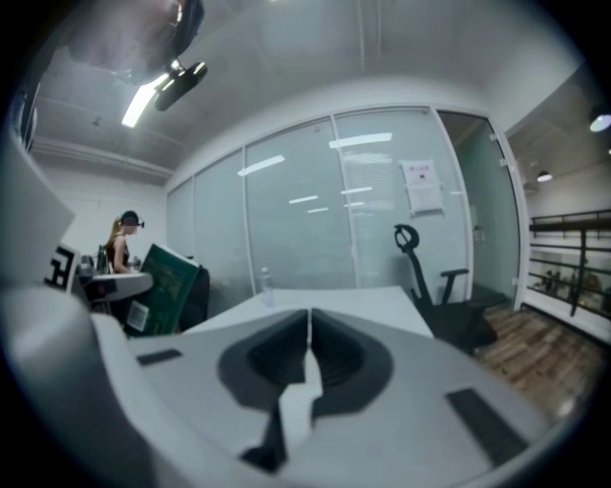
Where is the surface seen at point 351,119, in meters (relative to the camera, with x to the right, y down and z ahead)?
(0.420, -1.227, 1.149)

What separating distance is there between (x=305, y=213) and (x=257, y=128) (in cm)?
135.3

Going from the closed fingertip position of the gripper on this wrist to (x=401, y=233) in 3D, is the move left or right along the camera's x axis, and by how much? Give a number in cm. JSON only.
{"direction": "right", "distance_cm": 61.4}

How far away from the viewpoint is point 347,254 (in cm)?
121.1

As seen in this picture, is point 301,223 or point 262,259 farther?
point 262,259

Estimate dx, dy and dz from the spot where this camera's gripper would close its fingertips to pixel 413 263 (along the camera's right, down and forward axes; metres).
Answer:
(0.553, 0.062, 0.547)

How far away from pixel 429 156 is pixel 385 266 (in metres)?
1.088

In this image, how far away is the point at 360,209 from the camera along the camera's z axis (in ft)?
3.839

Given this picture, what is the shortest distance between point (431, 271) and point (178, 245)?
11.672 ft

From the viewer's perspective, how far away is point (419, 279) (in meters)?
0.637

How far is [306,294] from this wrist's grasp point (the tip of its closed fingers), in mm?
893

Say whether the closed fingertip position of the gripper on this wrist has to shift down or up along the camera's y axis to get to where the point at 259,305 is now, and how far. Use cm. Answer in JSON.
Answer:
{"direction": "down", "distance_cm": 34.6}

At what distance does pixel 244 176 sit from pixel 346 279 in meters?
1.573

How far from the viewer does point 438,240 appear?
0.977 metres

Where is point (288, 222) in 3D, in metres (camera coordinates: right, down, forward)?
(-0.203, -0.185, 1.364)

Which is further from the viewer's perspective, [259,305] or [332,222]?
[332,222]

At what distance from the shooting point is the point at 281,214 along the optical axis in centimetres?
138.6

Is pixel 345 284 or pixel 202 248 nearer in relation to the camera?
pixel 345 284

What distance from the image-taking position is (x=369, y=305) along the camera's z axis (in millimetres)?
665

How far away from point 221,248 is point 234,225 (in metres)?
0.373

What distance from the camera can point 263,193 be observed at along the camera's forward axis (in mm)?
1448

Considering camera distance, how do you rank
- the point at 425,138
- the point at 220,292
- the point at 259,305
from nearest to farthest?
1. the point at 259,305
2. the point at 425,138
3. the point at 220,292

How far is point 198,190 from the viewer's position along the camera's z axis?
1806mm

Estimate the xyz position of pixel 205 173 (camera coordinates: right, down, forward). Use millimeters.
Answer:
(-1557, -1017, 1752)

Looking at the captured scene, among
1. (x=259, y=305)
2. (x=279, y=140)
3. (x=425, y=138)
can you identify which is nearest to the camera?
(x=259, y=305)

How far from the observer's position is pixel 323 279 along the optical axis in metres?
1.280

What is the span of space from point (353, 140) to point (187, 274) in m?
1.528
